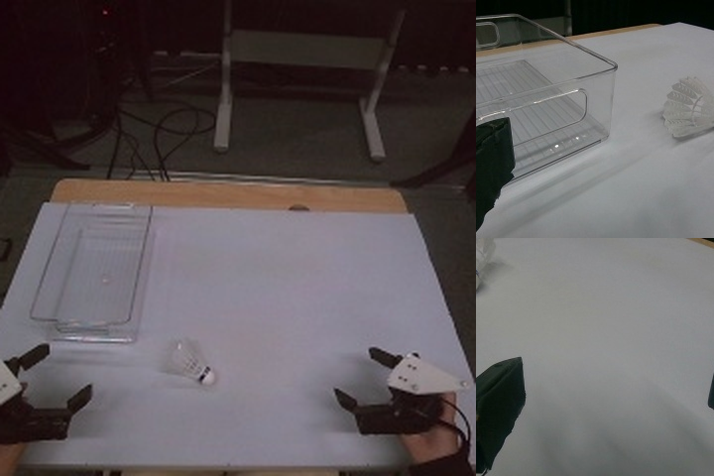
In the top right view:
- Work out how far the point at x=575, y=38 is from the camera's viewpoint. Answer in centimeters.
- 50.2 cm
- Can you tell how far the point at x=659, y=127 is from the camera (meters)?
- 0.243 m
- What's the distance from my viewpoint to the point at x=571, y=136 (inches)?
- 7.5 in
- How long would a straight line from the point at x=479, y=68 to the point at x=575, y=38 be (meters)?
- 0.232 m
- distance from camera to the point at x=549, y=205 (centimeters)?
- 16.2 cm
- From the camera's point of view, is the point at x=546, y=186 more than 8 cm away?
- yes
